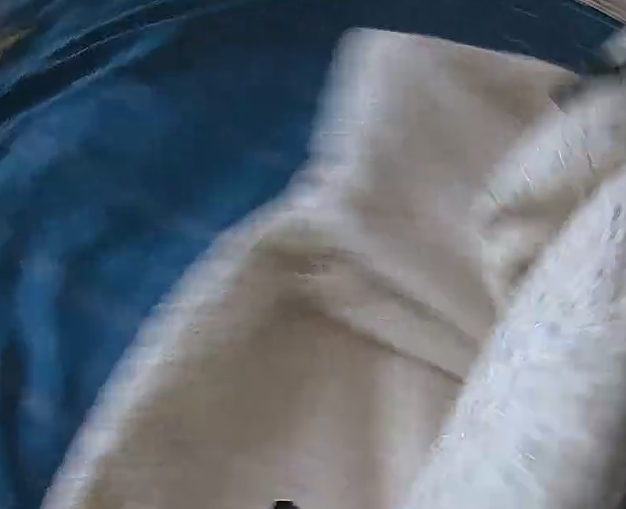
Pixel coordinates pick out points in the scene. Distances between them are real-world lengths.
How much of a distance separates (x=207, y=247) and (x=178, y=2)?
22.8 cm

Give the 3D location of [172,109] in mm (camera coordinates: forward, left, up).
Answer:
(323, 95, 101)

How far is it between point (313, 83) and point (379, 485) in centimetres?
26.3

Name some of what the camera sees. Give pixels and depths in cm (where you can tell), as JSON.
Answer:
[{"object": "blue bedspread", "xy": [32, 216], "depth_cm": 28.1}, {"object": "white fuzzy knitted garment", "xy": [312, 348], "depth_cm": 25.5}, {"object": "band", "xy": [550, 397]}]

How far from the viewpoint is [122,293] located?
26.5cm

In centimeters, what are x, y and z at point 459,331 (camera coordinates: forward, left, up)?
(24.4, -7.4, -3.8)

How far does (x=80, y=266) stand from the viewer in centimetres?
27.0

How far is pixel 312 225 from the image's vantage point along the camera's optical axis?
0.258m

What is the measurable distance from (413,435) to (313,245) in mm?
108

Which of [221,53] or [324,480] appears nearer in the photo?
[324,480]

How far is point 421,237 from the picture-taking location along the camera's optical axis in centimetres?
25.7

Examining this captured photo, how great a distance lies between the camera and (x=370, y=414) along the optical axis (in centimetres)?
24.1

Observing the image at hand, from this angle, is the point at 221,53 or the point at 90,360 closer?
the point at 90,360

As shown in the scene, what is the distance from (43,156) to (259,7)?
0.638 ft

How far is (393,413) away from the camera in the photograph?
0.787 feet

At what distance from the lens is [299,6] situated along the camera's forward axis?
374mm

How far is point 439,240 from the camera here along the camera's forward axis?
257 millimetres

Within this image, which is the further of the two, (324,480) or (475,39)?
(475,39)
